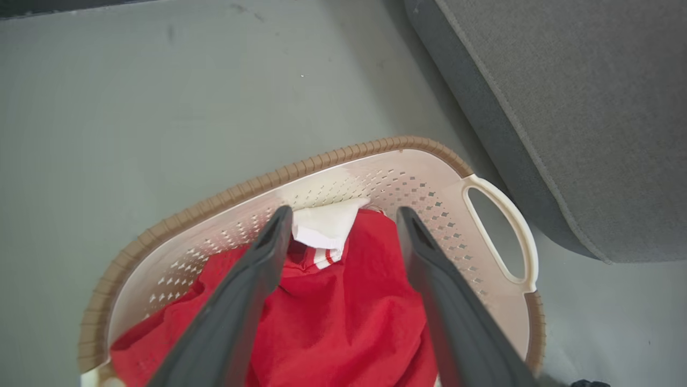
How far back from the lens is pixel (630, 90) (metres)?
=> 0.243 m
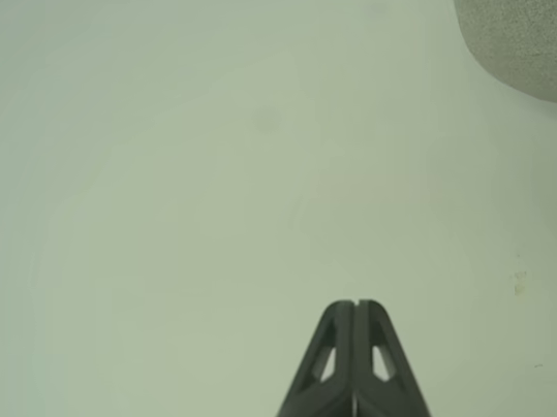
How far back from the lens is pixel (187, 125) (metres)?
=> 0.584 m
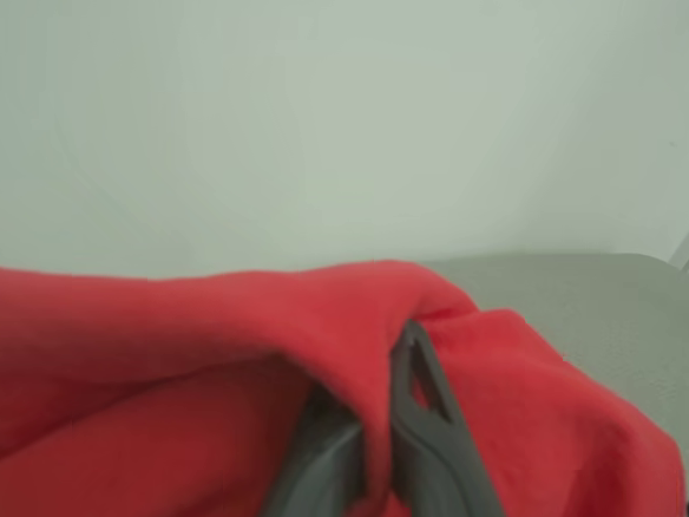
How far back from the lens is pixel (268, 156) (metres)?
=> 0.623 m
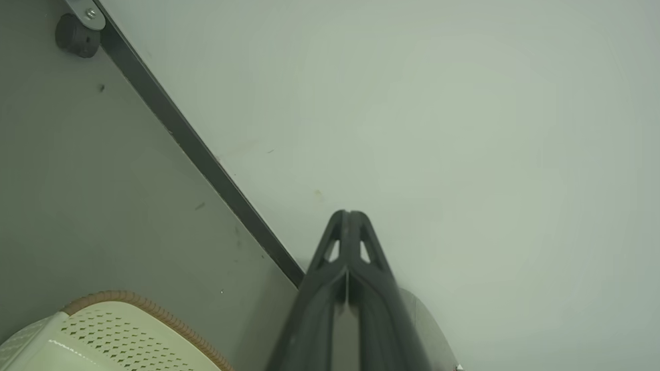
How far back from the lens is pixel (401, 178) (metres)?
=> 0.651 m
